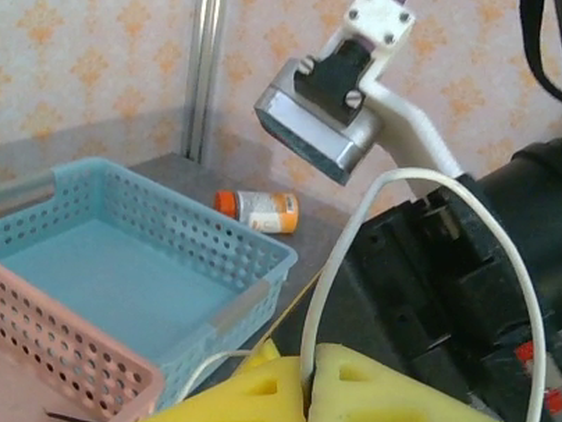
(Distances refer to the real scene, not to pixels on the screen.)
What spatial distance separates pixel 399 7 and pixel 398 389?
12.7 cm

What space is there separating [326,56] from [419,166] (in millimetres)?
47

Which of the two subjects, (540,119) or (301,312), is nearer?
(301,312)

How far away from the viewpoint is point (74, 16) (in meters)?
0.668

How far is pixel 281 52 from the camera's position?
81.6 cm

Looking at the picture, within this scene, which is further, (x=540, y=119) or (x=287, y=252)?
(x=540, y=119)

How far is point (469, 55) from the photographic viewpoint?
0.676m

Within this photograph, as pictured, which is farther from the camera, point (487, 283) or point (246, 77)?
point (246, 77)

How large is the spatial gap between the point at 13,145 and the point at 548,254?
660 millimetres

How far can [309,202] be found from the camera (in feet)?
2.862

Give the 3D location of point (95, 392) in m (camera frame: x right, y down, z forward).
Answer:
(-0.141, 0.137, 0.432)

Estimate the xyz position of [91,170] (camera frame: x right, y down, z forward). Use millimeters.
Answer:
(-223, -48, 655)

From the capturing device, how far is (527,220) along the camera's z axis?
161mm

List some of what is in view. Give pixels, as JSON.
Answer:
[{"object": "white cable", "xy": [408, 173]}]

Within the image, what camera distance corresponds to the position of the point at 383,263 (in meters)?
0.166

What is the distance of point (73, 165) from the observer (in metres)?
0.638

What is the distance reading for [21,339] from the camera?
0.465m

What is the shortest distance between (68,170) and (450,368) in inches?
22.00
